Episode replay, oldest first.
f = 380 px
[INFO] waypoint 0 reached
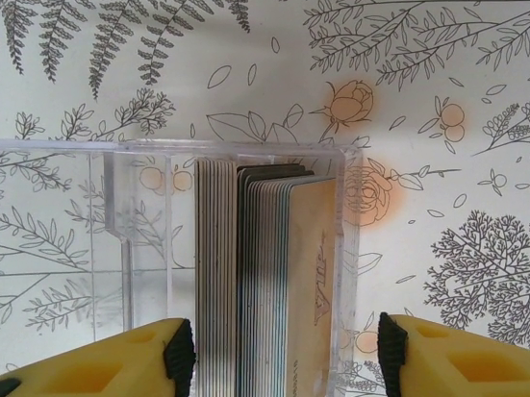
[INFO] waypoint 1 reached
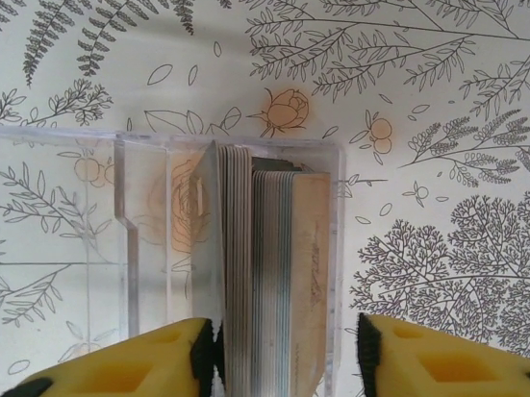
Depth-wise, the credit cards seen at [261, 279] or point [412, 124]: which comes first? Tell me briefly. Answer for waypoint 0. The credit cards seen at [261, 279], it seems.
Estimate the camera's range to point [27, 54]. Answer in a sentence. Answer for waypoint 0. Its depth is about 152 millimetres.
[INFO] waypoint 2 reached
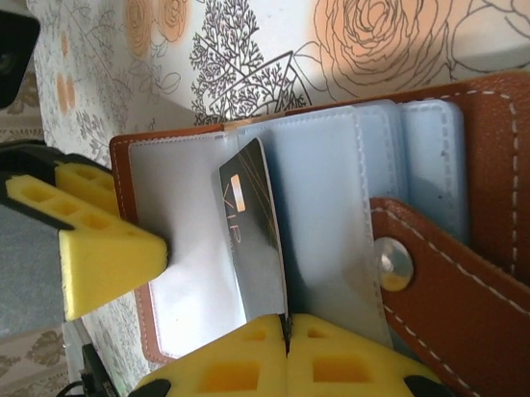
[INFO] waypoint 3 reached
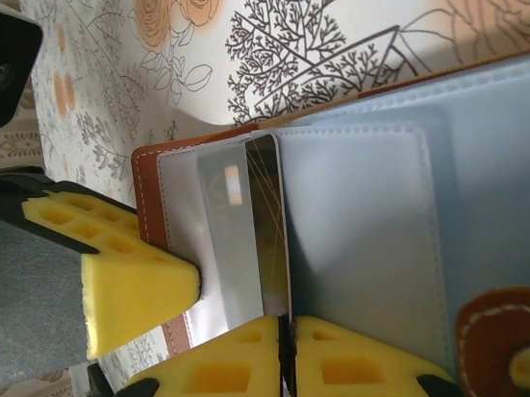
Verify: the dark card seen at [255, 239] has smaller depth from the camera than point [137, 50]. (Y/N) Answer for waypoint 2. Y
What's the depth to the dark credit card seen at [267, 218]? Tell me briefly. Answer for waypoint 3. Approximately 98 millimetres.
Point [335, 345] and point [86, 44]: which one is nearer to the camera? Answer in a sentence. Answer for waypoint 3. Pretty sure it's point [335, 345].
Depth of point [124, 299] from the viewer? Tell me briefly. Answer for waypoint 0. Close to 165 millimetres.
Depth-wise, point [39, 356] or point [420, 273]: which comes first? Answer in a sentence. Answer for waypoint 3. Point [420, 273] is the nearer one.
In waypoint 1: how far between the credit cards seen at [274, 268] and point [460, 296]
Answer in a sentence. I get 130 millimetres.
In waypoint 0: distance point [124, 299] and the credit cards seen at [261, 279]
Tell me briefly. 94 millimetres or so.
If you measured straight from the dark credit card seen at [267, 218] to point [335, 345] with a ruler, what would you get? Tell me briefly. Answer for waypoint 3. Roughly 36 millimetres in a straight line.
